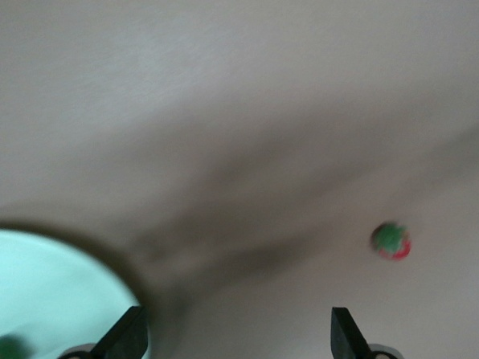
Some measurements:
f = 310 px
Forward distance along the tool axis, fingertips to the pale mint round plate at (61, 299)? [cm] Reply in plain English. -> The axial distance from the jaws to the pale mint round plate at (61, 299) is 7.3 cm.
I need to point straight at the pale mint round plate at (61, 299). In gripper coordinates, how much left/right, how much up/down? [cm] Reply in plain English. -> To center the pale mint round plate at (61, 299) on the tool axis, the gripper moves 14.3 cm to the left and 2.4 cm down.
